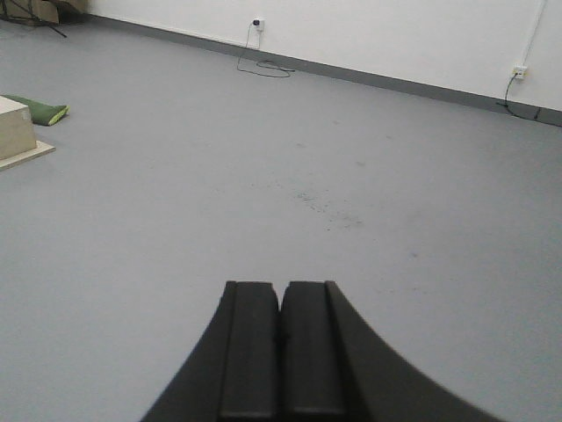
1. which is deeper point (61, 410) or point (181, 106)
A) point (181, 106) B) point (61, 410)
A) point (181, 106)
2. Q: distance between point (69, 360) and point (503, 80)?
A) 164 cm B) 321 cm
B) 321 cm
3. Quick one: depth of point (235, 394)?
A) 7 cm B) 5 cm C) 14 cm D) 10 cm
D) 10 cm
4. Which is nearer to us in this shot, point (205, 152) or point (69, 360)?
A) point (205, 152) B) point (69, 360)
B) point (69, 360)
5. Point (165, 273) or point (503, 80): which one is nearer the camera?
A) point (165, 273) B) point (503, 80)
A) point (165, 273)
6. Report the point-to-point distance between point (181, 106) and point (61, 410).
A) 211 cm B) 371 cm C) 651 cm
A) 211 cm
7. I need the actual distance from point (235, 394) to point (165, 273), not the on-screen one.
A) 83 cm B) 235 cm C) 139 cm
C) 139 cm
